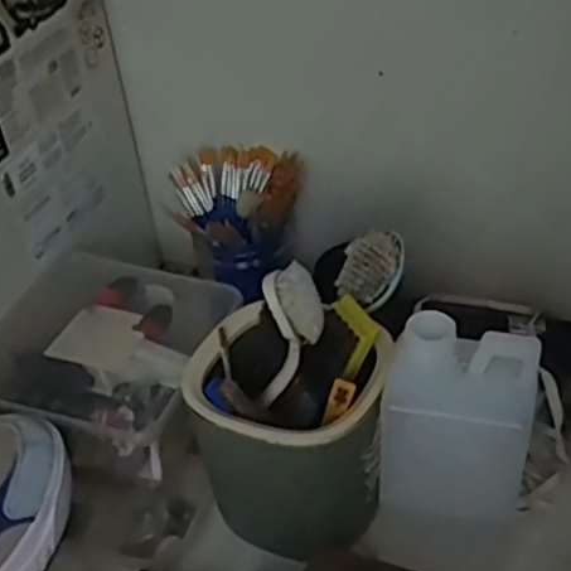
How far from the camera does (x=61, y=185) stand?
0.697 m

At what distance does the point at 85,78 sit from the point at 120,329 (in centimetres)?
22.1

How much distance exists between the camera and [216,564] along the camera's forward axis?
57.1 cm

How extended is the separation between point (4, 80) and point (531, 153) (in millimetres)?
413

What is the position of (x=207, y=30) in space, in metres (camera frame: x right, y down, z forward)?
(-0.060, -0.202, 0.693)

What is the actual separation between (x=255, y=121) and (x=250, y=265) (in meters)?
0.125

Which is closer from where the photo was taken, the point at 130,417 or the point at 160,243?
the point at 130,417

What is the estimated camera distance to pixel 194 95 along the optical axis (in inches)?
29.29

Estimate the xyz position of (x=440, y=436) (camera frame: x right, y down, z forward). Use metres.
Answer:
(0.090, 0.088, 0.466)

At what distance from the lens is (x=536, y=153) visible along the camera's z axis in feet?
2.290

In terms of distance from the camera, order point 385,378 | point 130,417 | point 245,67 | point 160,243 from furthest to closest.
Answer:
point 160,243 → point 245,67 → point 130,417 → point 385,378

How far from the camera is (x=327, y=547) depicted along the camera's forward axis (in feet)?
1.740

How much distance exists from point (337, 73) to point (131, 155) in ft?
0.707

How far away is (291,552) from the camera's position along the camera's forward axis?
22.78 inches

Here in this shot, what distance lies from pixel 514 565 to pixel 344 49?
0.418 metres

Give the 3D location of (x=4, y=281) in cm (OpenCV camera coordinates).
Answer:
(-20.4, -0.1, 63.7)

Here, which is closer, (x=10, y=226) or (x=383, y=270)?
(x=383, y=270)

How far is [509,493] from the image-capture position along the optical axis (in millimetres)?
480

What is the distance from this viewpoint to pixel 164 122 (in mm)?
775

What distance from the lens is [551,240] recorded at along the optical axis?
0.750m

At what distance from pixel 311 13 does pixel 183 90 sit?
147 millimetres

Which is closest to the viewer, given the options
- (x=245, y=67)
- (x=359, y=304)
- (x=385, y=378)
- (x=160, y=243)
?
(x=385, y=378)
